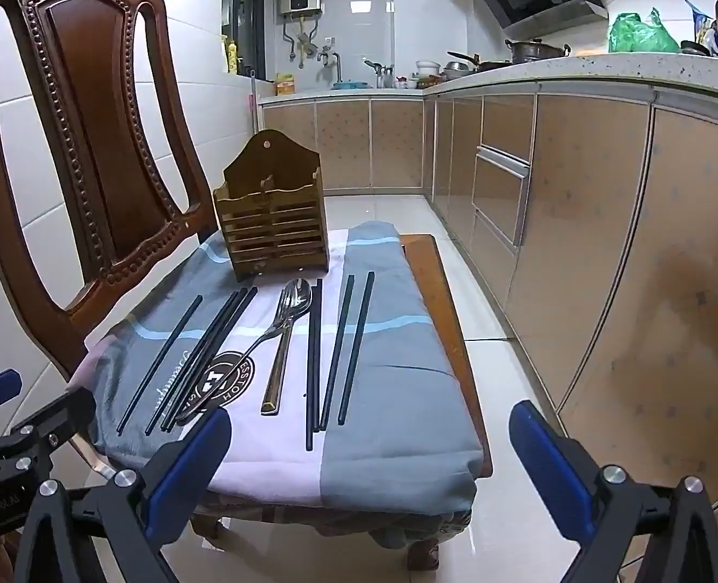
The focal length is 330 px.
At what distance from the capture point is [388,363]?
0.943ft

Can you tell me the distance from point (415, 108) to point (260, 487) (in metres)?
2.336

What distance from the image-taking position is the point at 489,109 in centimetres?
93.6

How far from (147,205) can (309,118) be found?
2007mm

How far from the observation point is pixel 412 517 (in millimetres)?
193

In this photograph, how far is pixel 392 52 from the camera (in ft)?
6.611

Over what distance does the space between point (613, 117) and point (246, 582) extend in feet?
3.474

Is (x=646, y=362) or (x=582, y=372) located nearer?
(x=646, y=362)

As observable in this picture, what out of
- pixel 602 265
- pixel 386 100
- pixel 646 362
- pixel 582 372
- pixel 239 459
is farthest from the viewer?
pixel 386 100

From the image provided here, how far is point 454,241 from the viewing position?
1543mm

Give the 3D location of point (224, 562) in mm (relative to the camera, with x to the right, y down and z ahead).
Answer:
(-269, 516, 442)

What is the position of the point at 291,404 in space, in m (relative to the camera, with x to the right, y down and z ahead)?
(-0.056, 0.092, 0.257)

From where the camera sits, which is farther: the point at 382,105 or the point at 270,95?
the point at 270,95

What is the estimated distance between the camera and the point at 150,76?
804 mm

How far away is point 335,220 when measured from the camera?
191.8cm

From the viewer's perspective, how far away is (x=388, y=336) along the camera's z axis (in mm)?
321

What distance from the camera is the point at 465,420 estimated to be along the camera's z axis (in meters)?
0.227

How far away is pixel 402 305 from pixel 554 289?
493 mm

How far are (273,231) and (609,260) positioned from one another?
0.549m

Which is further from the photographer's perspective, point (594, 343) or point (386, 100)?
point (386, 100)

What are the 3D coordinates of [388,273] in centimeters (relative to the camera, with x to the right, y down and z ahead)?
(3.8, -2.3, 43.1)

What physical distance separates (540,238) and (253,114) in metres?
1.836

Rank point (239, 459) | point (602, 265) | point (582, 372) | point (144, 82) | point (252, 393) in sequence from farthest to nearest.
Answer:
point (144, 82)
point (582, 372)
point (602, 265)
point (252, 393)
point (239, 459)
